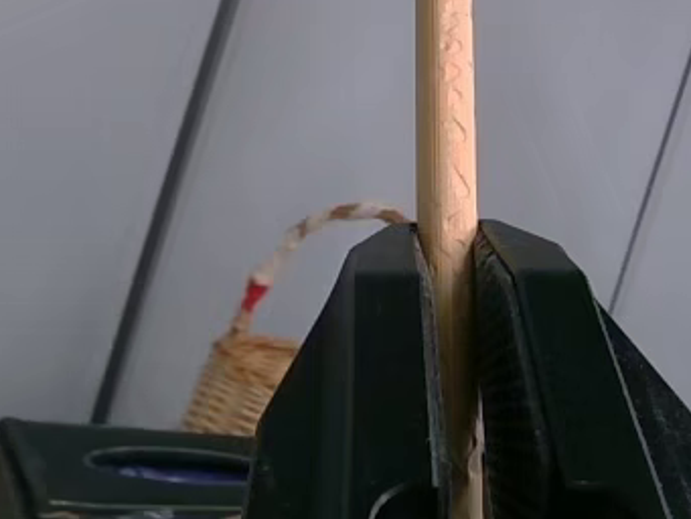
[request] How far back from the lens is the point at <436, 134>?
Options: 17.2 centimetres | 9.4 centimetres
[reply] 9.4 centimetres
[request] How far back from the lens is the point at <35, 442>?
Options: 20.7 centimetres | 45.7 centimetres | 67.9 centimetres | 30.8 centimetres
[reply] 45.7 centimetres
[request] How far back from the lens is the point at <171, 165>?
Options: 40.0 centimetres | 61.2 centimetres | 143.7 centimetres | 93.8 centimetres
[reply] 93.8 centimetres
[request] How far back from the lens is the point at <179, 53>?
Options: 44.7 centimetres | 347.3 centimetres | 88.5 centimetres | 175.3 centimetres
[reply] 88.5 centimetres
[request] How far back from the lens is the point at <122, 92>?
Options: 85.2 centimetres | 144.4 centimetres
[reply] 85.2 centimetres
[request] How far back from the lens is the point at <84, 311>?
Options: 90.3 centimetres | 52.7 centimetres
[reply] 90.3 centimetres
